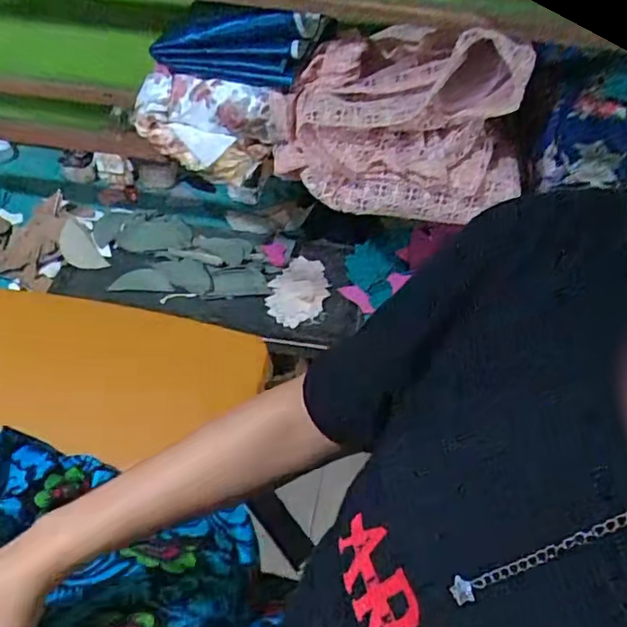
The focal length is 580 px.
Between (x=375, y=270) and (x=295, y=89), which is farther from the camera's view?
(x=375, y=270)

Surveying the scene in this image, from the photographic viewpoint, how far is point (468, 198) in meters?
0.741

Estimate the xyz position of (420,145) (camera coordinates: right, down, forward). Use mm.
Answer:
(137, -214, 747)

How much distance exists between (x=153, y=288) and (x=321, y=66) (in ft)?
1.539

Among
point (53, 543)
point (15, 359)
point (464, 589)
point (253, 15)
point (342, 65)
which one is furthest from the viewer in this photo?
point (15, 359)

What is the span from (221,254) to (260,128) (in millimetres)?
286

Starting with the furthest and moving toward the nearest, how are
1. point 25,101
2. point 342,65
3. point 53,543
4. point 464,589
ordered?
point 25,101 > point 342,65 > point 53,543 > point 464,589

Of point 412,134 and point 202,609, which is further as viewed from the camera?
point 412,134

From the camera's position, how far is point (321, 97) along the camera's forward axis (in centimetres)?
73.1

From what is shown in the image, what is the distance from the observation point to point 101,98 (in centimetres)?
99.0

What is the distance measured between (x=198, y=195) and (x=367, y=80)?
1.706ft

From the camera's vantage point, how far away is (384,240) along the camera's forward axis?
1.071m

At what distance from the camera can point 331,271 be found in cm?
103.5

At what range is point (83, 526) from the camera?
404mm

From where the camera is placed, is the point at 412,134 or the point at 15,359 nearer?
the point at 412,134

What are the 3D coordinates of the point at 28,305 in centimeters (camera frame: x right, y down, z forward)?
(-41.3, -1.1, 84.6)

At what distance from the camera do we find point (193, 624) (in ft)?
1.599

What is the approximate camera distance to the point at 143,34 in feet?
3.418

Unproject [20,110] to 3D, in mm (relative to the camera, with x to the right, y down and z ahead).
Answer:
(-533, -368, 1061)

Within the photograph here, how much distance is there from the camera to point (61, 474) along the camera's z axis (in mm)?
640

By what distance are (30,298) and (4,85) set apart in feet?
1.301

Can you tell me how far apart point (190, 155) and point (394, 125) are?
28.3 cm

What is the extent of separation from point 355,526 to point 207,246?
0.813m
